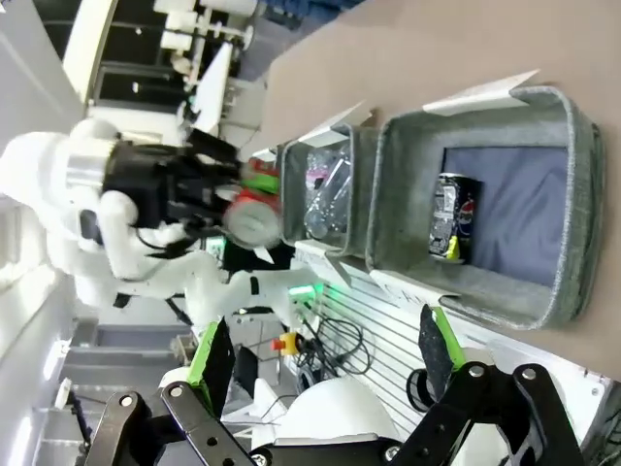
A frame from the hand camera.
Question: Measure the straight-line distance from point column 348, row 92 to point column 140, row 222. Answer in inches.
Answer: Approximately 22.3 inches.

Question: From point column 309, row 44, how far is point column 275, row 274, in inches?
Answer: Approximately 27.7 inches.

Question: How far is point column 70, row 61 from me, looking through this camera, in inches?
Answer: Approximately 152.5 inches.

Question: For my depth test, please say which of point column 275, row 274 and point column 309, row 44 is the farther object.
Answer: Point column 275, row 274.

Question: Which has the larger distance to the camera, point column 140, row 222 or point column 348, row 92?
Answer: Point column 348, row 92.

